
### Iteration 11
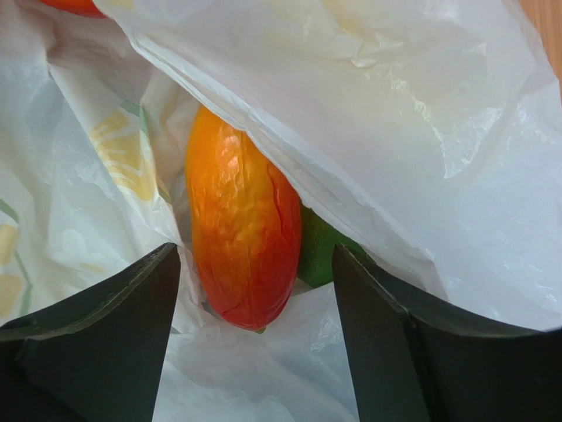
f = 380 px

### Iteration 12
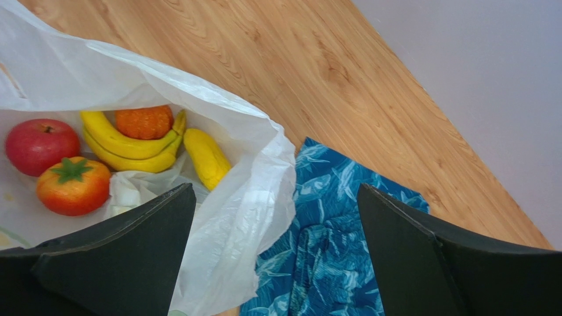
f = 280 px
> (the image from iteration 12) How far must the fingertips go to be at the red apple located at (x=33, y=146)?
That's about 37.0 cm.
